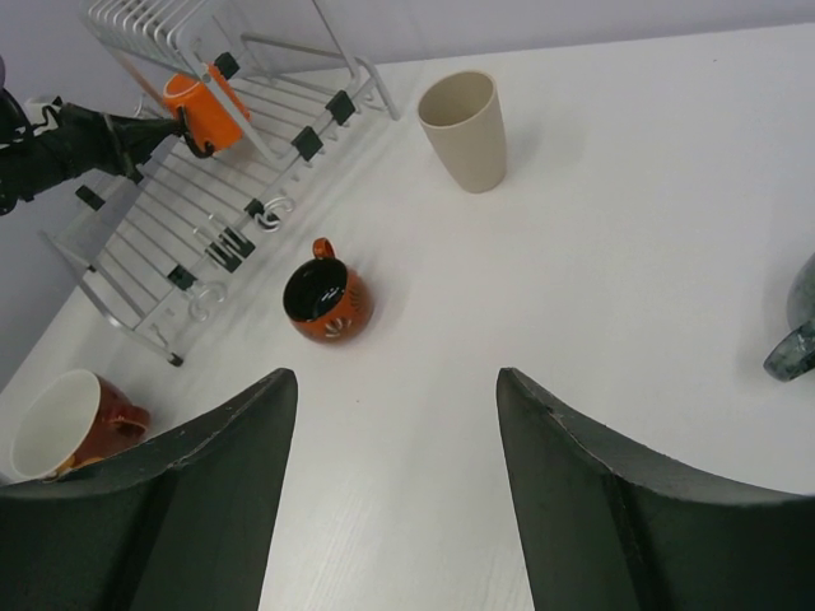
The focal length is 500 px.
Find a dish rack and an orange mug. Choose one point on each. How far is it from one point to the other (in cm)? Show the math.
Dish rack: at (154, 247), depth: about 71.8 cm
Orange mug: at (321, 285), depth: about 51.4 cm
Gap in the image plane: about 28.5 cm
Depth gap = 71.8 - 51.4 = 20.4 cm
Total distance = sqrt(gap in the image plane^2 + depth gap^2) = sqrt(28.5^2 + 20.4^2) = 35.0 cm
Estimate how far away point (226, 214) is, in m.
0.686
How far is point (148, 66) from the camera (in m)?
0.838
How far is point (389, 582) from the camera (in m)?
0.378
